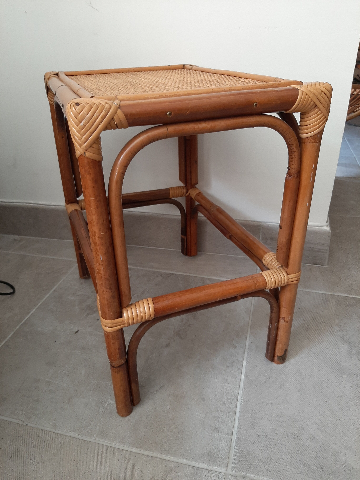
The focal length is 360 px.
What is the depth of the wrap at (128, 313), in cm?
50.1
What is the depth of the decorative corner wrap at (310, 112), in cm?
46.1
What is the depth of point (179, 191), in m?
0.893
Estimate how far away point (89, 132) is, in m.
0.351
